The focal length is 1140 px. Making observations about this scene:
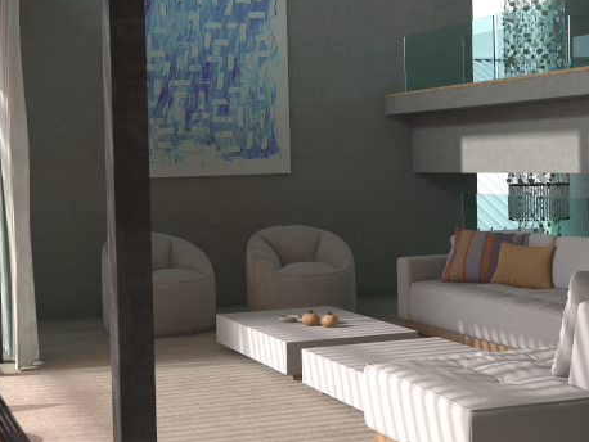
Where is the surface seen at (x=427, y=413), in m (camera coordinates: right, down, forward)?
(0.55, 0.80, 4.79)

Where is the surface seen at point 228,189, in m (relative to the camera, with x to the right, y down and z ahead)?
(-0.62, -0.30, 10.58)

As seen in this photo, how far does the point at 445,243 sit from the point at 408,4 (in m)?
2.41

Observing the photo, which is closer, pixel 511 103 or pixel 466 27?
pixel 511 103

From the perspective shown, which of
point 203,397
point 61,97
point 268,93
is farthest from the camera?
point 268,93

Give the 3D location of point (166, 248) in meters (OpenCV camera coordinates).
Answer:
(-1.08, 0.23, 9.55)

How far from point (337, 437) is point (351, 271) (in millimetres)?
3935

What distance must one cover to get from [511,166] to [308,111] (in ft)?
7.14

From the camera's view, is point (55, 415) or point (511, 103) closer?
point (55, 415)

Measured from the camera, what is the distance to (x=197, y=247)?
31.5 ft

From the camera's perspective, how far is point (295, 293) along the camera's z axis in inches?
363

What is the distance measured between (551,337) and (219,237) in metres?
4.25

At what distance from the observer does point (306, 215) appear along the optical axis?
35.7ft

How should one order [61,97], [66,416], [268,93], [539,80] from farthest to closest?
[268,93] → [61,97] → [539,80] → [66,416]

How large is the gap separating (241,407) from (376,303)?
14.5 feet

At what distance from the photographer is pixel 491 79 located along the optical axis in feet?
31.6

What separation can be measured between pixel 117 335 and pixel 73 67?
664 cm

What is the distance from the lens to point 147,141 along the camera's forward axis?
3750mm

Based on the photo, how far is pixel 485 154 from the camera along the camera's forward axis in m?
9.97

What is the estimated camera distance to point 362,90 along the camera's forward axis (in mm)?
11033

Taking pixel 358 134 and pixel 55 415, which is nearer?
pixel 55 415

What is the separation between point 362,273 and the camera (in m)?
11.1

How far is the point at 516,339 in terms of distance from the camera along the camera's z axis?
24.2 ft
